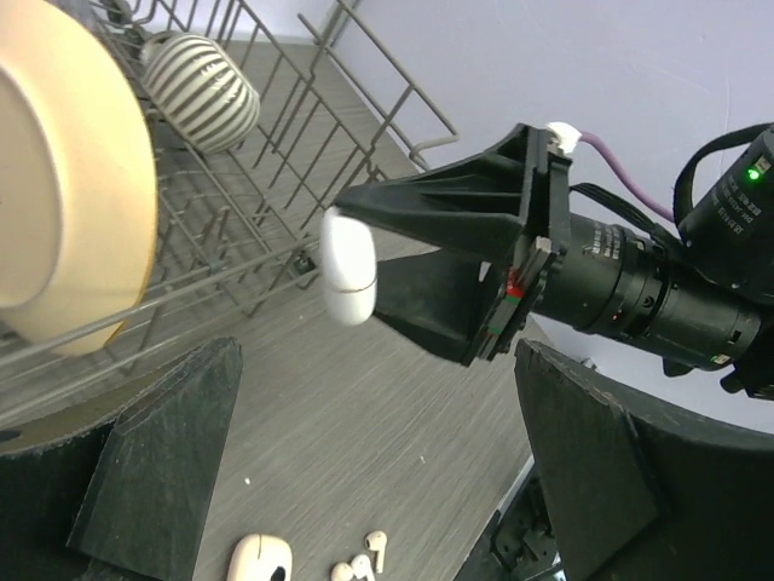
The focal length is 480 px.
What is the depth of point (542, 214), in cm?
22.4
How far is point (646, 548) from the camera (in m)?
0.077
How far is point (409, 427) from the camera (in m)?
0.502
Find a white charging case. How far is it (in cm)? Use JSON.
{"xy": [348, 266], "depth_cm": 19.2}
